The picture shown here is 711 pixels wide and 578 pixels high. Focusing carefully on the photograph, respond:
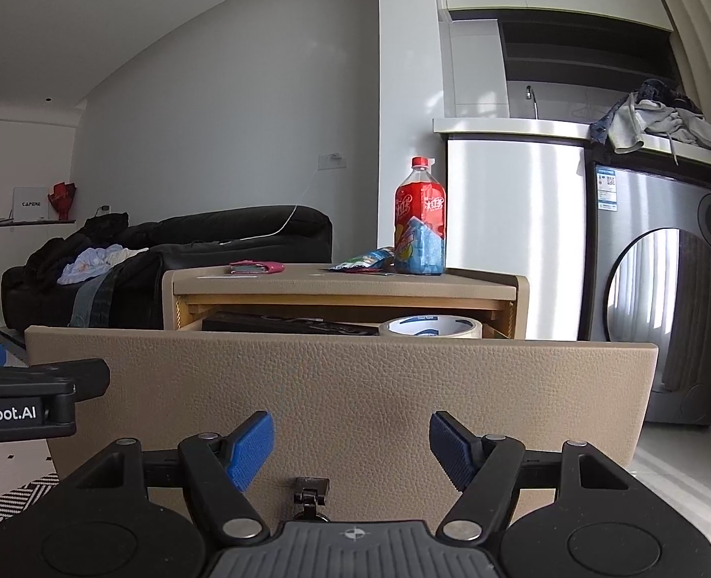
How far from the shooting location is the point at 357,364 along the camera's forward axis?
0.145 m

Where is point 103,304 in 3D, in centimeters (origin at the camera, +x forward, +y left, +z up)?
(109.1, 88.2, -2.9)

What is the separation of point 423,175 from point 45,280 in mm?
2019

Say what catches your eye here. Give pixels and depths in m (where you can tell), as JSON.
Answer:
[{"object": "black Xiaomi watch box", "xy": [290, 324]}, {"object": "snack packet", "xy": [363, 260], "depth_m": 0.679}, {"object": "tape roll", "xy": [429, 326], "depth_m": 0.333}, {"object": "washing machine", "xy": [669, 298], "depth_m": 0.822}, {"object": "pink wallet", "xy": [256, 267]}, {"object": "red drink bottle", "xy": [420, 218], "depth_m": 0.608}]

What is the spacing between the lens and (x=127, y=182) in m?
2.715

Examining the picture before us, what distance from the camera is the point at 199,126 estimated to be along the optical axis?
7.576ft

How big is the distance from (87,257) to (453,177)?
5.763 feet

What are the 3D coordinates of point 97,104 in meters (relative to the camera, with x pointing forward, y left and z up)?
(2.961, 2.766, 2.125)

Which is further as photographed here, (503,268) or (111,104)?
(111,104)

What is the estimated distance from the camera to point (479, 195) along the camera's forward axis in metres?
1.103

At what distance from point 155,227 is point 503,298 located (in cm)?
230.9

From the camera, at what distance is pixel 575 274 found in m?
0.994

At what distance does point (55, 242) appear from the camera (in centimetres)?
165.9

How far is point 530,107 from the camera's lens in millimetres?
1422

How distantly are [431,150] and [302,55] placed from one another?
4.272ft

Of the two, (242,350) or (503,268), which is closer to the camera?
(242,350)

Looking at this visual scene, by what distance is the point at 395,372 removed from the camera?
0.469 feet

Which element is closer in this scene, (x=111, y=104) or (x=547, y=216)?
(x=547, y=216)
